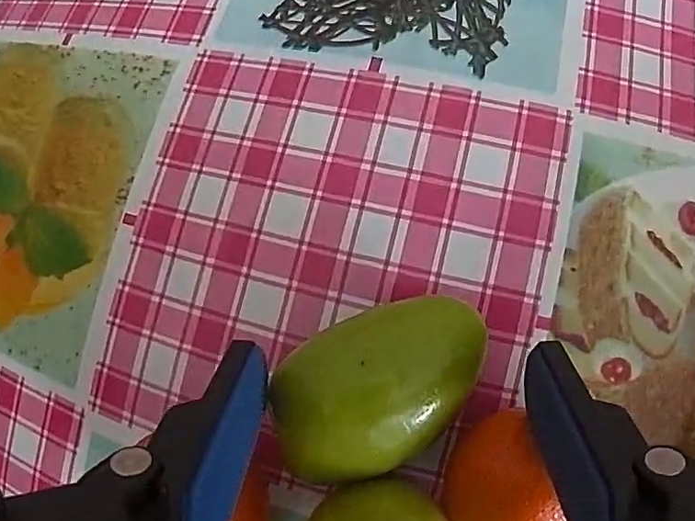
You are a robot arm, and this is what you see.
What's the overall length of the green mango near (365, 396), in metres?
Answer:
0.052
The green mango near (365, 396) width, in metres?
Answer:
0.034
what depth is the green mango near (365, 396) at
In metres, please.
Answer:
0.115
